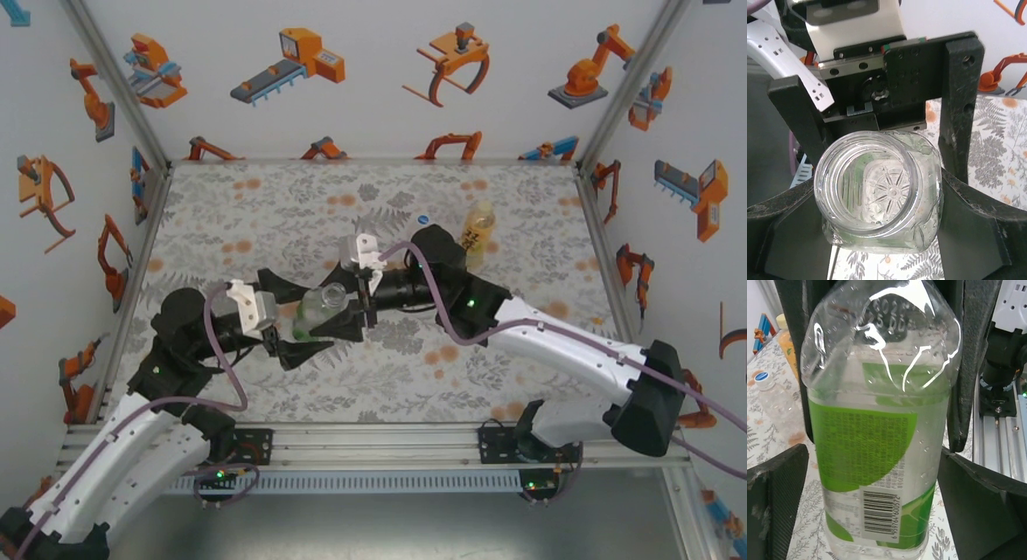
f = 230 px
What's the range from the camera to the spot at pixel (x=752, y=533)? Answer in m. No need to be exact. approx. 0.08 m
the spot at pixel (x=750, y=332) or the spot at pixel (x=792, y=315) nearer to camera the spot at pixel (x=792, y=315)
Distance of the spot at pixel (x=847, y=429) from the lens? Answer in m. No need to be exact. approx. 0.08 m
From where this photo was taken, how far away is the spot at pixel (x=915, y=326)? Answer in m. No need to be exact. approx. 0.08 m
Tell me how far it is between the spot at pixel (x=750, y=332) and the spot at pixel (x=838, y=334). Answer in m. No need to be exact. approx. 0.89 m
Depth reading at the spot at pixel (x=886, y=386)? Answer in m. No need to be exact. approx. 0.08 m
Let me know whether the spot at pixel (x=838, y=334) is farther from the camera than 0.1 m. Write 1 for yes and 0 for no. 0
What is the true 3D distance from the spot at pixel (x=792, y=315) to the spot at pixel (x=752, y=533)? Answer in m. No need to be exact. approx. 0.09 m
